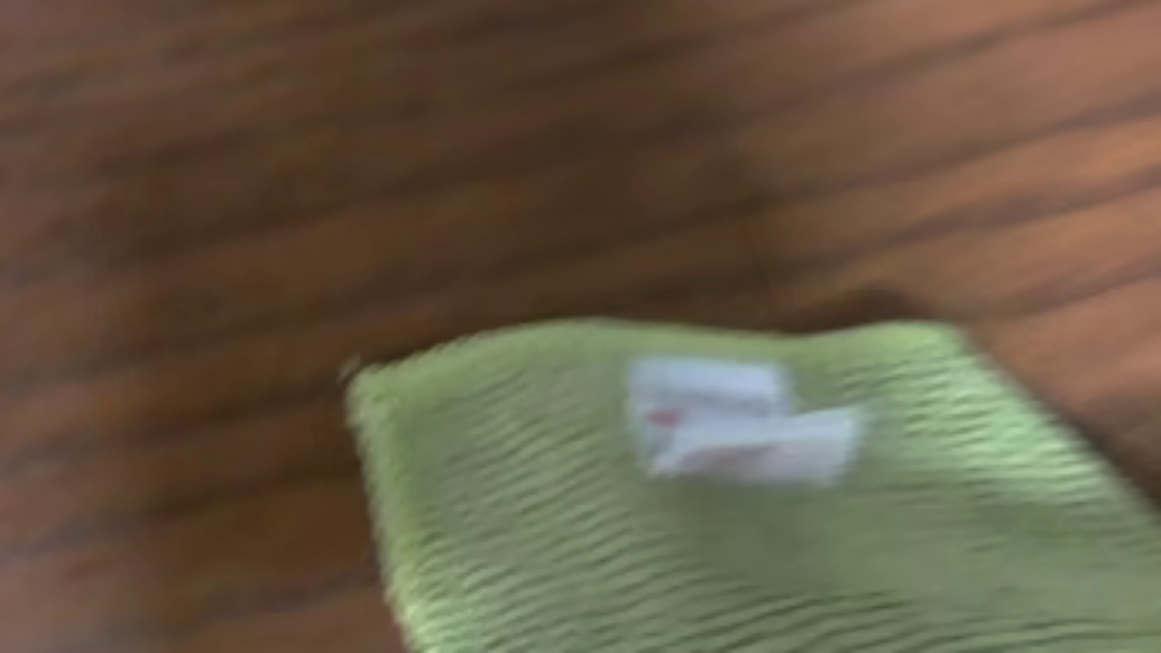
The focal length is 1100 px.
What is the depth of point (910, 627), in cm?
12.4
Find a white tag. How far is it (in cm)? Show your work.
Position in the image: (799, 445)
Edges: (664, 445), (856, 445)
Apparent size = 856 − 664 = 192 px
Real size ≈ 2.5 cm
Depth = focal length × real size ÷ apparent size = 1100 × 2.5 ÷ 192 = 14.3 cm
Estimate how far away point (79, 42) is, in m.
0.14
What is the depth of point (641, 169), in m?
0.15
